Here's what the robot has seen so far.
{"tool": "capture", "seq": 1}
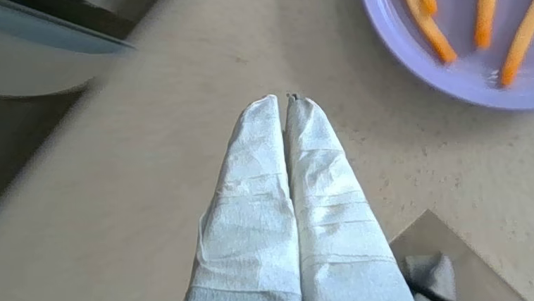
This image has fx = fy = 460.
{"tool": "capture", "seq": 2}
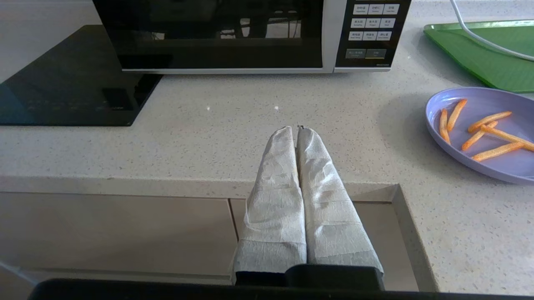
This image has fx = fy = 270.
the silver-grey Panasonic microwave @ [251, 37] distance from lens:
44 cm.
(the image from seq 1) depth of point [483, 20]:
29 cm.
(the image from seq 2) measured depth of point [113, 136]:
39 cm.
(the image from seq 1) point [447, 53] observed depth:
29 cm.
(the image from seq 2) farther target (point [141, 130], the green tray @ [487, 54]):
The green tray @ [487, 54].
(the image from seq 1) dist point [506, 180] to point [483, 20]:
10 cm.
